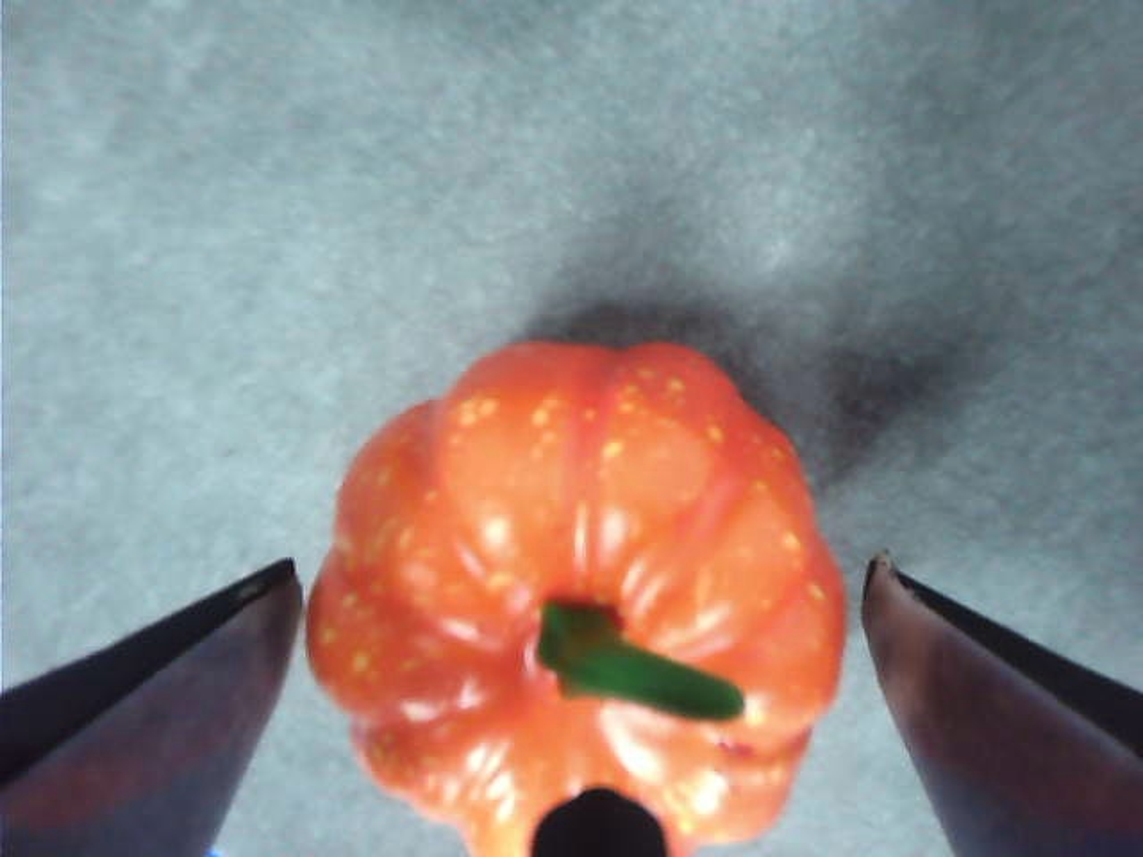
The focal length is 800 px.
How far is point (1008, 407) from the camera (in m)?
0.142
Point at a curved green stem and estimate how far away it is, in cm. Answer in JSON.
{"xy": [629, 670], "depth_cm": 8.5}
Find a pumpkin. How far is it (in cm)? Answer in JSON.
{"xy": [575, 579], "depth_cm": 9.5}
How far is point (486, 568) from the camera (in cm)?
9.8
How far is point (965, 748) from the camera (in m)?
0.105
